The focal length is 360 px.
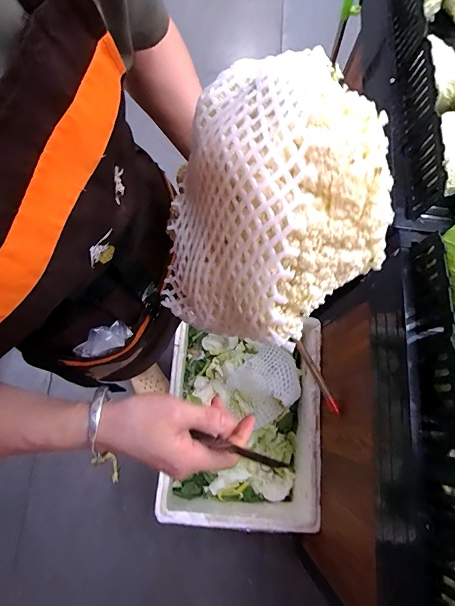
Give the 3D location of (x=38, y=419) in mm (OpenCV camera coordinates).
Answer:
(-156, 96, 295)

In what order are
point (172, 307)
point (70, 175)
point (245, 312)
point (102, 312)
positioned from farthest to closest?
point (102, 312)
point (172, 307)
point (245, 312)
point (70, 175)

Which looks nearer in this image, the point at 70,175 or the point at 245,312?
the point at 70,175

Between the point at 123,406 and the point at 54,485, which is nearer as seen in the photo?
the point at 123,406

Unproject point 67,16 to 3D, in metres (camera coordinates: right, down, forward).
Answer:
(-0.091, -0.163, 0.204)

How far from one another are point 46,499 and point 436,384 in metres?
1.184

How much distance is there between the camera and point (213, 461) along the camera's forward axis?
0.297 m

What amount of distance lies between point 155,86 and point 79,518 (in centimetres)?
124.9

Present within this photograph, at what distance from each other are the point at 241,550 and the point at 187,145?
1.500 meters

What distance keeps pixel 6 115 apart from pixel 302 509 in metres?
1.121

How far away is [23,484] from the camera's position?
118.6 cm

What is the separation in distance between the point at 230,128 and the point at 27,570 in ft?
3.540

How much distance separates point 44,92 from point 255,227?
0.167m

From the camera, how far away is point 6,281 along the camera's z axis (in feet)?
0.793

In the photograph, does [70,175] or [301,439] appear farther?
[301,439]

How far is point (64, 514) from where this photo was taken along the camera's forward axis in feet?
3.683

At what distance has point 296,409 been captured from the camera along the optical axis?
45.40 inches

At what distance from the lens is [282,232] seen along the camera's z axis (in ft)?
0.924

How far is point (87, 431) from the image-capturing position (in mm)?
294

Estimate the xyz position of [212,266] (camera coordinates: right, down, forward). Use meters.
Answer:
(-0.015, -0.036, 0.346)

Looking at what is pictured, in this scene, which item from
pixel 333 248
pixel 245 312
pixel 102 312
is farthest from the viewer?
pixel 102 312

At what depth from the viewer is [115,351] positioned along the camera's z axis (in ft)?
1.601

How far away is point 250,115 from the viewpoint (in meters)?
0.292
